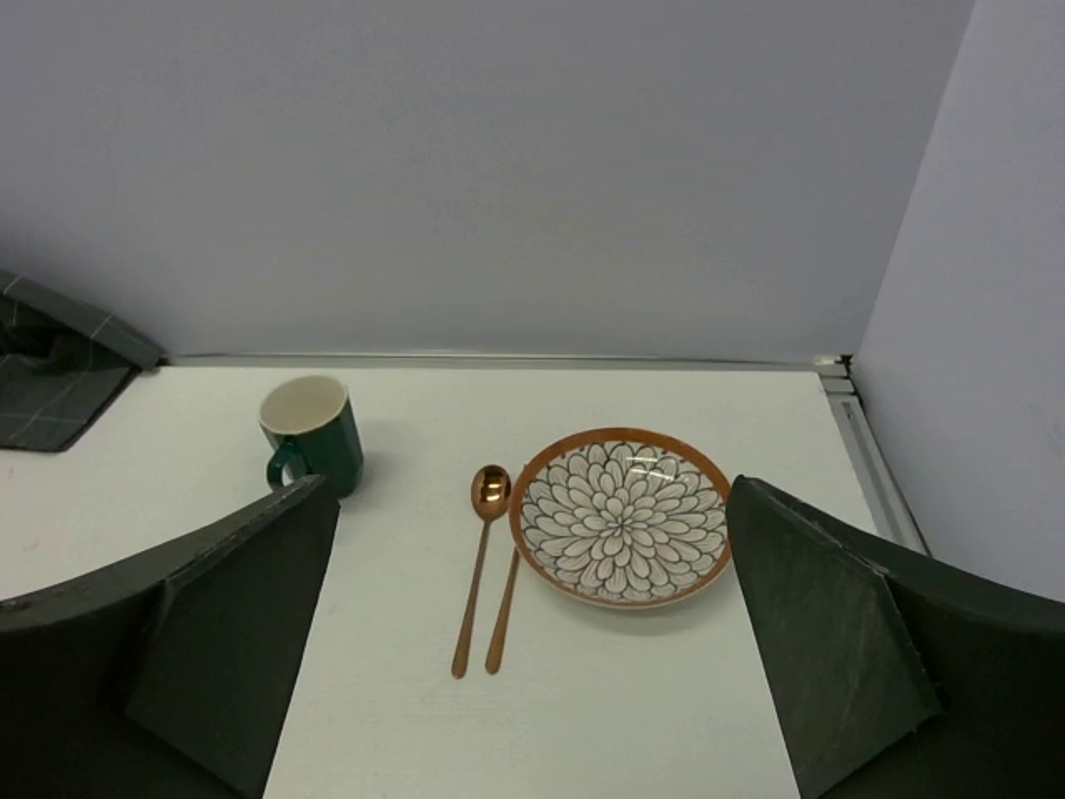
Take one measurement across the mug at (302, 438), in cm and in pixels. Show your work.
Physical size ≈ 7.7 cm
Edge pixels: (272, 443), (356, 432)
Size in pixels = √((356 - 272)² + (443 - 432)²) = 85 px
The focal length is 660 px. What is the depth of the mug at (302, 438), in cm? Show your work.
Depth = focal length · physical size / size in pixels = 660 · 7.7 / 85 = 59.8 cm
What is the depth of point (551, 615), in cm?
54.7
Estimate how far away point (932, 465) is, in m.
0.614
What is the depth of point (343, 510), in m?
0.647
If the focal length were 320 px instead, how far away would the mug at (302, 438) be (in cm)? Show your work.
Depth = focal length · physical size / size in pixels = 320 · 7.7 / 85 = 29.0 cm
